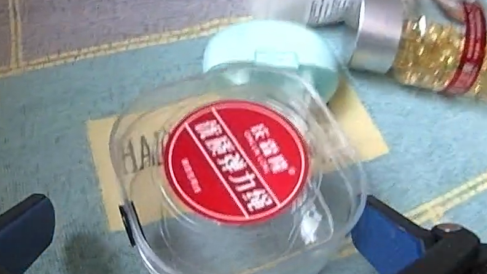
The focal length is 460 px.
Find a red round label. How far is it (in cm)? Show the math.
Location: (236, 161)
Edges: (163, 162), (309, 162)
Span in pixels = 309 - 163 = 146 px
Real span ≈ 4.3 cm
Distance = focal length · real span / span in pixels = 460 · 4.3 / 146 = 13.5 cm
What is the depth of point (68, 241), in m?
0.16
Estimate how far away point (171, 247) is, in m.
0.12
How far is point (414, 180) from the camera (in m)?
0.17
